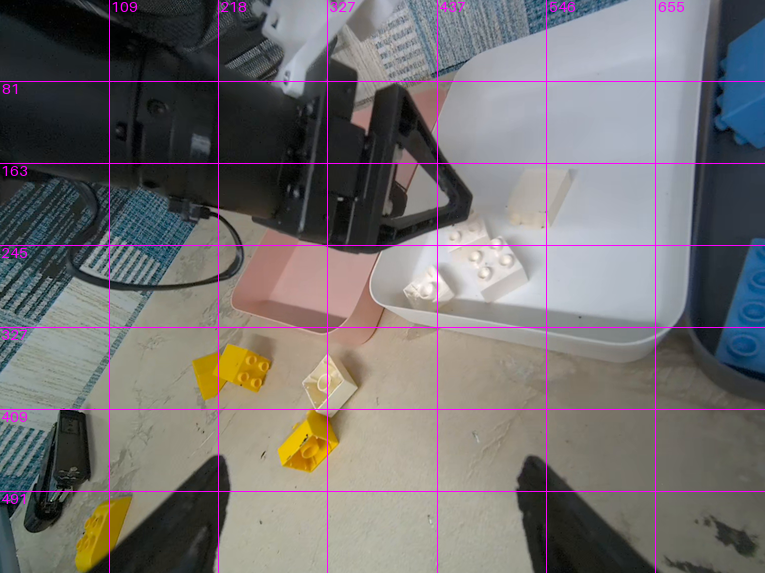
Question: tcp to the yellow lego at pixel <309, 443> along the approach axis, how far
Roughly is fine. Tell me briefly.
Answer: 11cm ahead.

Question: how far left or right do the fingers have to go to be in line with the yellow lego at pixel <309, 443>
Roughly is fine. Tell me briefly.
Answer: 5cm to the left or so.

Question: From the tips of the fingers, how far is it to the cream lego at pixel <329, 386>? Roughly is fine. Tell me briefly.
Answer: I'd put it at 18cm.

